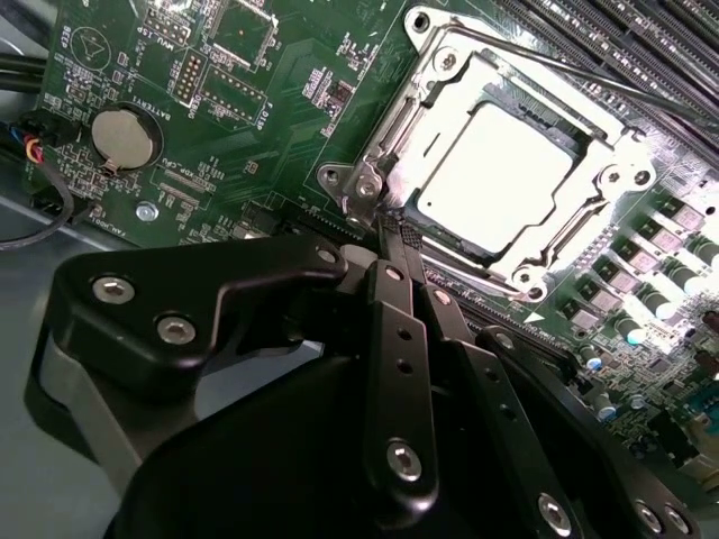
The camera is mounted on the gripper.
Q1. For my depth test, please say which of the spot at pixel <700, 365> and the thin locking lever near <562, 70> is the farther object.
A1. the spot at pixel <700, 365>

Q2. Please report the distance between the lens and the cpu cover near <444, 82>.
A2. 5.3 in

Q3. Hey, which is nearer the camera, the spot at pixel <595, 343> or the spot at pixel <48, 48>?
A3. the spot at pixel <48, 48>

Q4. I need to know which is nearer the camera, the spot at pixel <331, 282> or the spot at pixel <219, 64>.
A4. the spot at pixel <331, 282>

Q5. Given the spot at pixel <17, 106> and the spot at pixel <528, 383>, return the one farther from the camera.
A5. the spot at pixel <17, 106>

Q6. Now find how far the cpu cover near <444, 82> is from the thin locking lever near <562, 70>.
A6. 1.5 in

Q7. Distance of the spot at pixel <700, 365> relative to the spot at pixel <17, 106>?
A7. 11.8 in

